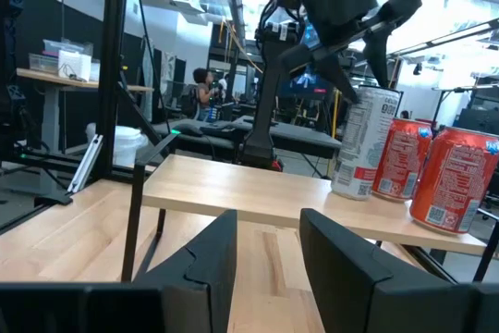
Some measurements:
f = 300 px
Tell me the distance from the viewpoint to the red can located at x=464, y=156. Tell me briefly.
The red can located at x=464, y=156 appears at a camera distance of 31.8 centimetres.

Is the target, the red can located at x=464, y=156, left or right of where the fingers are? Tell me briefly.
To reach the red can located at x=464, y=156, the hand has to go right.

